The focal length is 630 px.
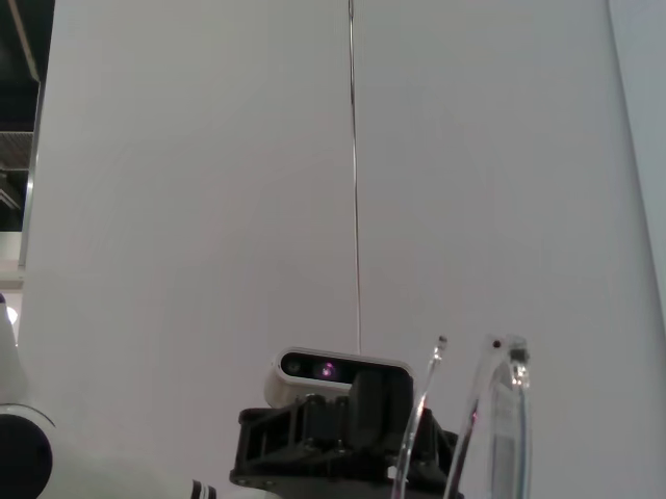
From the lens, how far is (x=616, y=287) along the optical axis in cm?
79.4

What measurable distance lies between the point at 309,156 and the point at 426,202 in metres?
0.162

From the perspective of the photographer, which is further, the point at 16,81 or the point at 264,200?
the point at 16,81

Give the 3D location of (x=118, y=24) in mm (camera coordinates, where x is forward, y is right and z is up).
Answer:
(855, -298, 305)

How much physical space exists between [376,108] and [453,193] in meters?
0.154

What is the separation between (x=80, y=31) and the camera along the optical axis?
2.789 ft

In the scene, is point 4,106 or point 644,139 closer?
point 644,139

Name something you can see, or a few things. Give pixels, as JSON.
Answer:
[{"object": "glasses", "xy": [500, 415]}]

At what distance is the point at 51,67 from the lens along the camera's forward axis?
0.837 meters

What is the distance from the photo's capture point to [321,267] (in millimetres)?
782

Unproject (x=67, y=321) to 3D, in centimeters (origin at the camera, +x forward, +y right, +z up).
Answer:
(74.7, -32.0, -8.3)

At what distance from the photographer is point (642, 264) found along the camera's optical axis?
0.801 m

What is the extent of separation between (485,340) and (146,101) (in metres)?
0.530

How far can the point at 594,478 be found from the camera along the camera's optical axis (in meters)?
0.729

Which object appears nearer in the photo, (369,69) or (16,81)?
(369,69)

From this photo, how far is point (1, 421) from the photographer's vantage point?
35.9 cm

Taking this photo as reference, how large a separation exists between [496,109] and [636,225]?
0.233 metres

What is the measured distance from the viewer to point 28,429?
364 mm
